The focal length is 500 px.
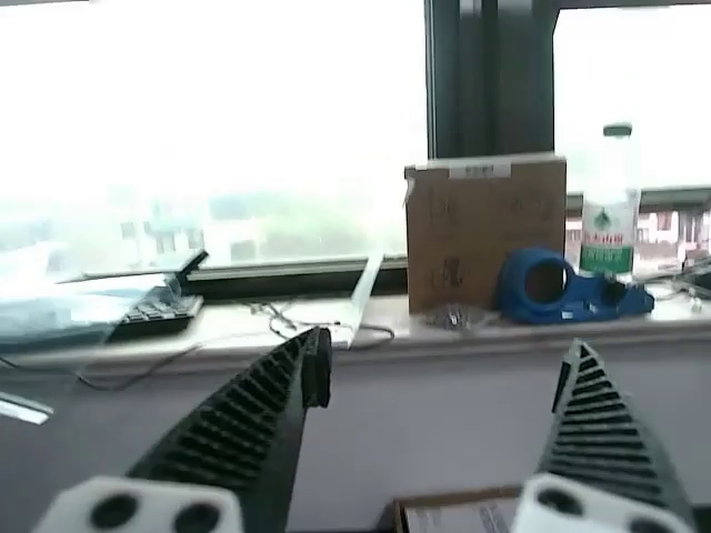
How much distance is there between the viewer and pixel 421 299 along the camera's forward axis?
63.4cm

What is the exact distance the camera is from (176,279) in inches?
29.84

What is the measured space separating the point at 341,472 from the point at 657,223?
67.6 centimetres

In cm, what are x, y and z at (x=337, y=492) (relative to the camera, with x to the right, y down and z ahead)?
(-1.6, 27.6, 60.1)

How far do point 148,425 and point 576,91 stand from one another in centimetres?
83.0

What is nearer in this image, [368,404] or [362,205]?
[368,404]

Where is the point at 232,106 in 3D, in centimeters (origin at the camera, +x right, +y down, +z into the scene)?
(-19.7, -25.7, 84.9)

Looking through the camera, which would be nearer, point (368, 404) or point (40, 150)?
point (368, 404)

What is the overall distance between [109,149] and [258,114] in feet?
0.840

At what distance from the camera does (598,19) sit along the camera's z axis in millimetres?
840

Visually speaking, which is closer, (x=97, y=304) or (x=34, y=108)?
(x=97, y=304)

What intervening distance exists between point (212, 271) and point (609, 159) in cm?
60.4

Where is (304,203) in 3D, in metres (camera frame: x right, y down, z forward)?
(-0.078, -0.095, 0.865)

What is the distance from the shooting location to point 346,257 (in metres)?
0.865

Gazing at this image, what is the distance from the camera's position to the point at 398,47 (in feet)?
2.750

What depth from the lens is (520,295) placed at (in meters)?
0.583

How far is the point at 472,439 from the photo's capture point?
59.8 centimetres

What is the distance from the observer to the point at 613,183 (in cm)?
68.0

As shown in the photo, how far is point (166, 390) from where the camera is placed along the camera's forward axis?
573 millimetres

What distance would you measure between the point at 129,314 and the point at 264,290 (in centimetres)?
20.4

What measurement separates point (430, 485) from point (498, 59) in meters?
0.638
